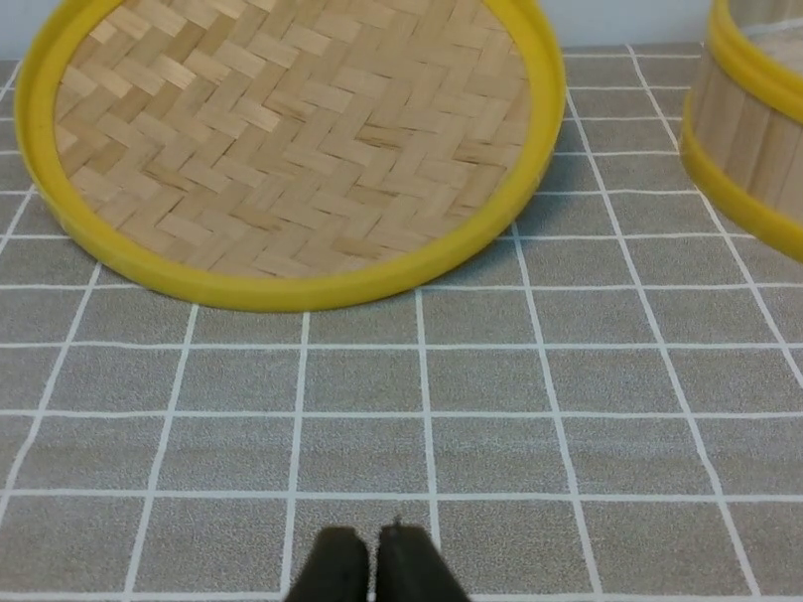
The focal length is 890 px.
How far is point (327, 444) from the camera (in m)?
0.314
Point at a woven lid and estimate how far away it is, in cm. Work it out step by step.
Position in the image: (290, 149)
Edges: (23, 156), (551, 156)
Span in the image = 551 - 23 = 528 px
Actual span ≈ 23.5 cm
Distance = focal length * actual span / span in the image = 890 * 23.5 / 528 = 39.6 cm
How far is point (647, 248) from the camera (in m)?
0.407
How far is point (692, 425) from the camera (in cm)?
32.4
